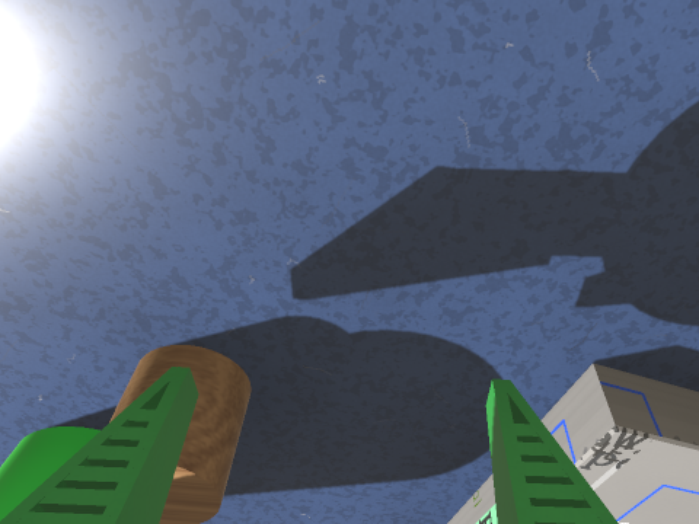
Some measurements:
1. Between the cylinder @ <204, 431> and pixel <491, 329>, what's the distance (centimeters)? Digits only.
7.4
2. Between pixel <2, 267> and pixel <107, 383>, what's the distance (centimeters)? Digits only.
4.4
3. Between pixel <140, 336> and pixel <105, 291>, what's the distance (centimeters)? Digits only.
1.6
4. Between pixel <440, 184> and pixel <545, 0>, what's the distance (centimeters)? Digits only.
3.8
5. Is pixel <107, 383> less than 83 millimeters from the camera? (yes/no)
No.
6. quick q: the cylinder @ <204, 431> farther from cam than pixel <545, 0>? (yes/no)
Yes.
